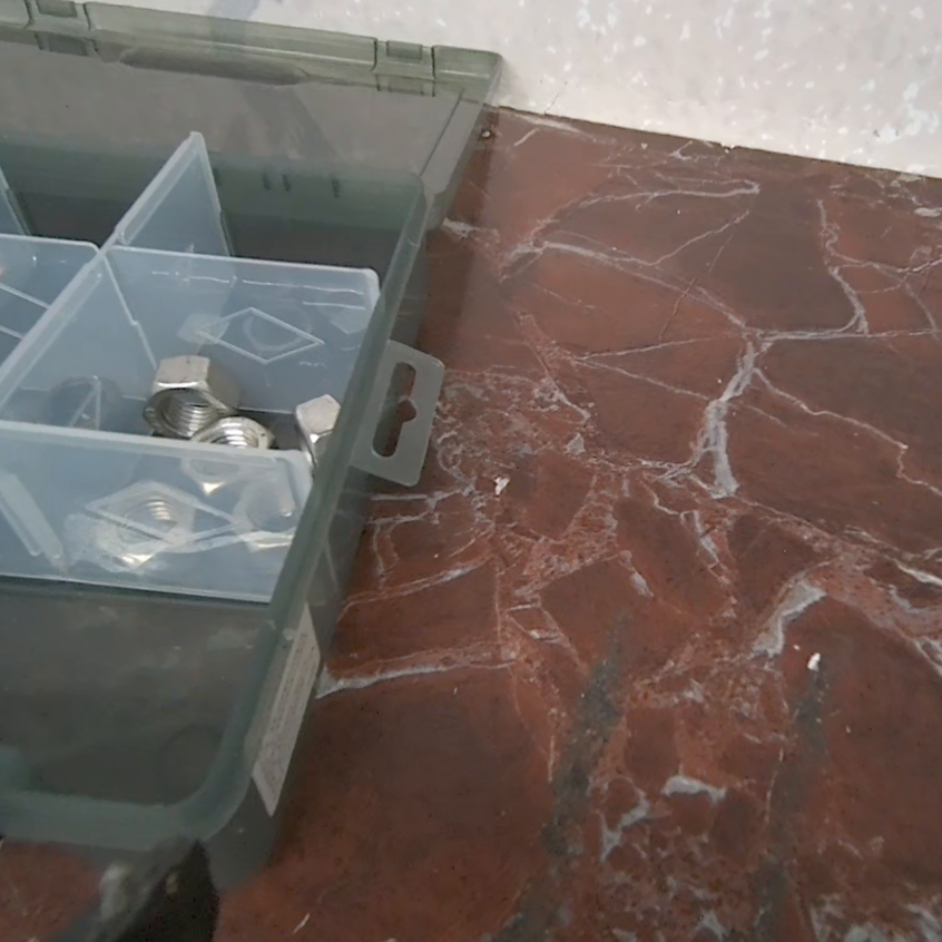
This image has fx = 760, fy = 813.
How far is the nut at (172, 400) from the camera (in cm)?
21.2
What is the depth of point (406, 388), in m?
0.196
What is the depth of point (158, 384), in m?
0.216
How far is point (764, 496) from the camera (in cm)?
24.1
